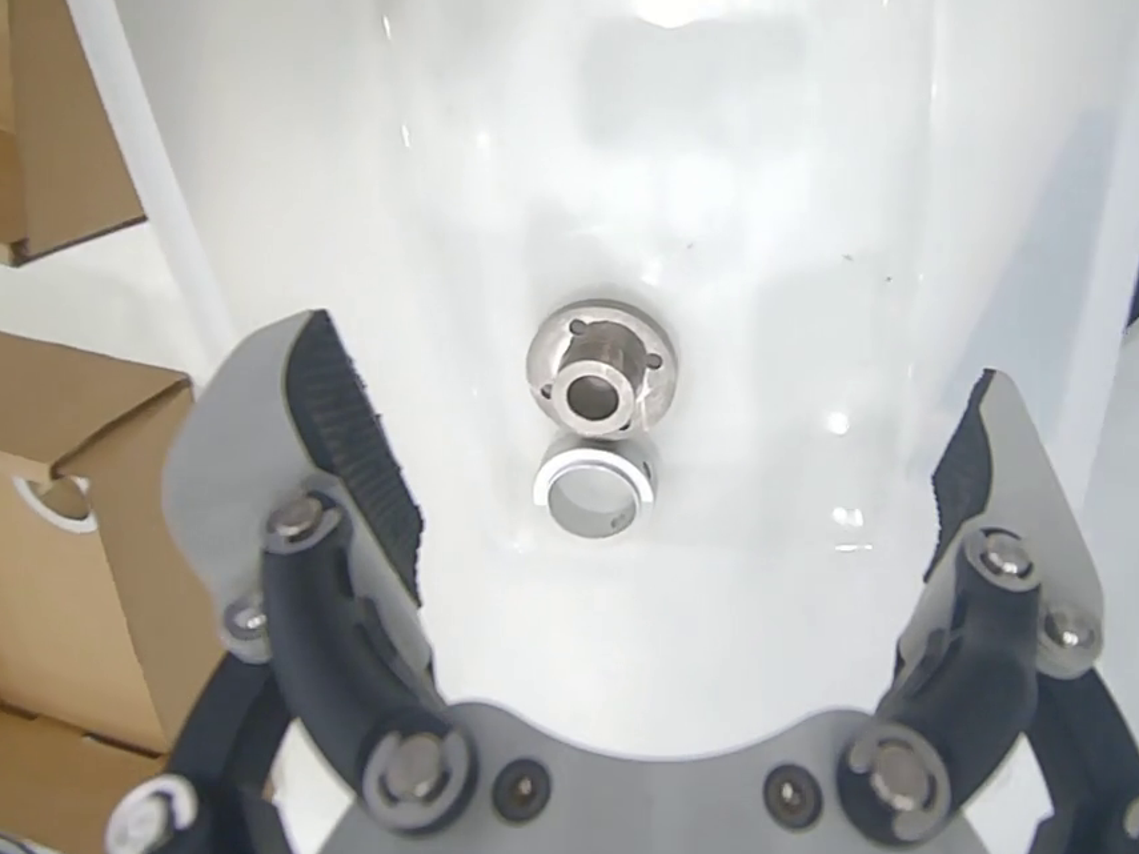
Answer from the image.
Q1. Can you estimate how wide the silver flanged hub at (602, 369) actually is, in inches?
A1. 2.2 inches.

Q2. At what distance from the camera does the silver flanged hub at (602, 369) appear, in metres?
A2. 0.215 metres.

